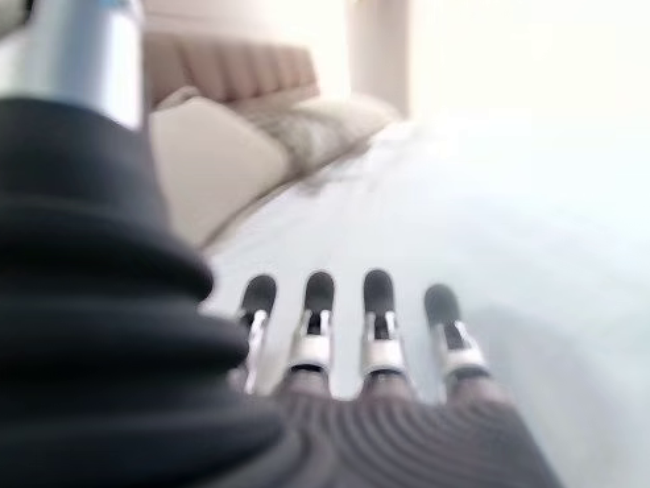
### What distance separates the duvet at (574, 244) from the point at (605, 201)? Answer in a sentence.
Between the duvet at (574, 244) and the point at (605, 201), the distance is 3.8 inches.

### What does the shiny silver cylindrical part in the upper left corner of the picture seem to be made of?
It seems to be made of metal.

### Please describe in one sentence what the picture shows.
The picture shows a robotic hand with black-tipped fingers extended over a bed with white bedding, with pillows and an upholstered headboard in the bright background.

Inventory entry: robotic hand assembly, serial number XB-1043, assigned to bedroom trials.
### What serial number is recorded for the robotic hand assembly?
Serial number XB-1043

### Give me the range from the camera to the point at (216, 174). Answer in a sentence.
In this image, the depth of the point at (216, 174) is roughly 31.9 inches.

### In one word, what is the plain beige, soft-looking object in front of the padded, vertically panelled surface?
Pillow

### So how far away from us is the duvet at (574, 244) in this picture? Answer in a sentence.
Relative to the camera, the duvet at (574, 244) sits at a depth of 16.1 inches.

